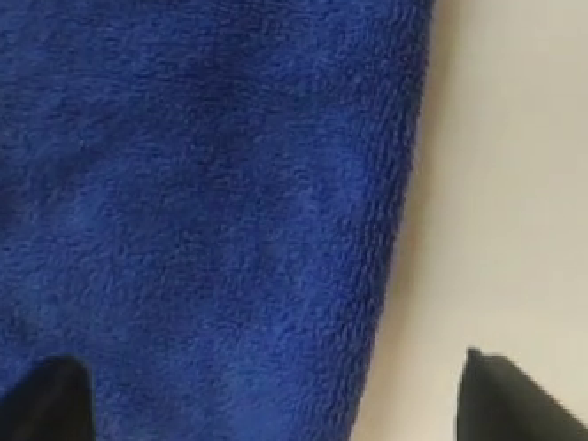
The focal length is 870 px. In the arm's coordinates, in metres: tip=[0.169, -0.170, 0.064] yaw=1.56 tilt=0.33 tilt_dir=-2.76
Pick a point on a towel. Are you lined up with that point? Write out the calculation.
Towel: at (62, 69)
Going straight down, the gripper lands at: (301, 344)
Error right in the image ≈ -0.046 m
Error up in the image ≈ 0.052 m
Image right, in the arm's axes = (cos(yaw), sin(yaw)) = (cos(1.56), sin(1.56)) = (0.011, 1.000)
Image up, in the arm's axes = (-sin(yaw), cos(yaw)) = (-1.000, 0.011)
Move = error right · image right + error up · image up = -0.046 · (0.011, 1.000) + 0.052 · (-1.000, 0.011) = (-0.053, -0.045) m
Goal = tip + move = (0.169, -0.170) + (-0.053, -0.045) = (0.116, -0.215) m
Length of the move = √((-0.053)² + (-0.045)²) = 0.070 m
Lined up (within 0.02 m)? 0.070 ≥ 0.02, so no
